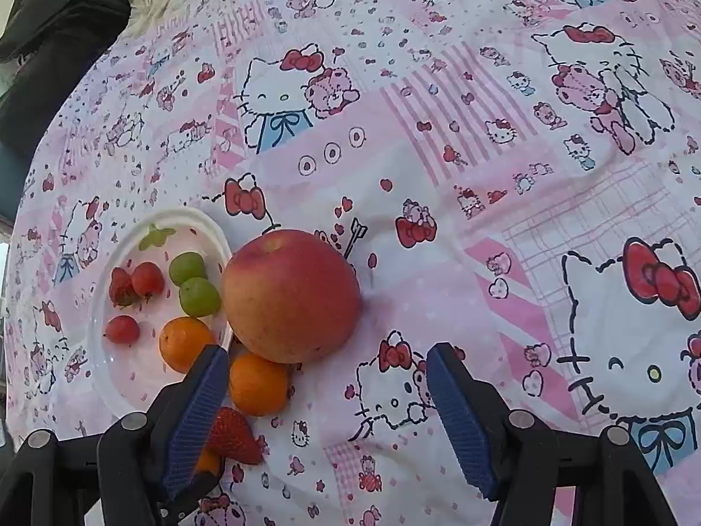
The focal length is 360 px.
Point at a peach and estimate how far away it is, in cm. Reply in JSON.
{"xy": [291, 294], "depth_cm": 18.2}
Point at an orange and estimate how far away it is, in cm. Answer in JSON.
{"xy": [182, 339], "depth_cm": 23.9}
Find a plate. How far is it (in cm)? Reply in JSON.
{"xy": [130, 373], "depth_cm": 29.0}
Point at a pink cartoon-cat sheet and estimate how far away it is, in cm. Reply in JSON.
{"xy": [542, 135], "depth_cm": 18.6}
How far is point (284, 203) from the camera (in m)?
0.267
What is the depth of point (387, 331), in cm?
20.0
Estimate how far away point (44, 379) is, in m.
0.321
